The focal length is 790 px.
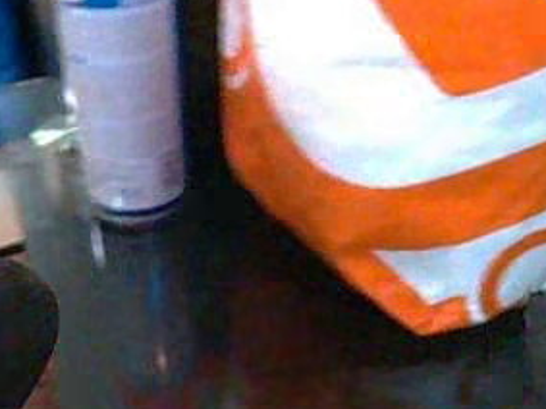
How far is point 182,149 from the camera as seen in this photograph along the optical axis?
0.436 m

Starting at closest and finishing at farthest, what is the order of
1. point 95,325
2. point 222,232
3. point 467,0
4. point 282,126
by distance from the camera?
point 467,0, point 282,126, point 95,325, point 222,232

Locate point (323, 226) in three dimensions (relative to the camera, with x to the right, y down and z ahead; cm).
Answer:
(2.2, 1.1, 35.4)

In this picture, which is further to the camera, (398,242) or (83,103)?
(83,103)

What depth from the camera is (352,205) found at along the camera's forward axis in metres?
0.338

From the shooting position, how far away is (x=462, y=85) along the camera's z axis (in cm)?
30.3

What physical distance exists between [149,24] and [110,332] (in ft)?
0.507

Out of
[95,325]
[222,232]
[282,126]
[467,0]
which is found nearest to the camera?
[467,0]

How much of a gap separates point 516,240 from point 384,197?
63 mm

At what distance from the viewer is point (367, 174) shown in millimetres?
327

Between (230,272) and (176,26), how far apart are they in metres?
0.132

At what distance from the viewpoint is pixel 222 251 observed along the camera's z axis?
43.4 centimetres

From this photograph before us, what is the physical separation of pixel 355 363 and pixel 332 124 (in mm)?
118

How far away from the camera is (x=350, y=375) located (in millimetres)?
363

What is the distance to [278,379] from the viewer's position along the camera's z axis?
36.2 centimetres

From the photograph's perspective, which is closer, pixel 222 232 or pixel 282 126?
pixel 282 126

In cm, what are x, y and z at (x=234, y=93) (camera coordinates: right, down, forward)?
(-1.9, -5.2, 37.3)

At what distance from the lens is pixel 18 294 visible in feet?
0.300

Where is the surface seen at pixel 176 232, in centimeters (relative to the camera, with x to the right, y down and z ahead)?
(-5.6, 1.7, 44.9)

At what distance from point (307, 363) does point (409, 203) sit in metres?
0.095

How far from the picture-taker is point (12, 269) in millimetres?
93

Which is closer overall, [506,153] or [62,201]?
[506,153]

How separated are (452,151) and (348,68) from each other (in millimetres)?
53
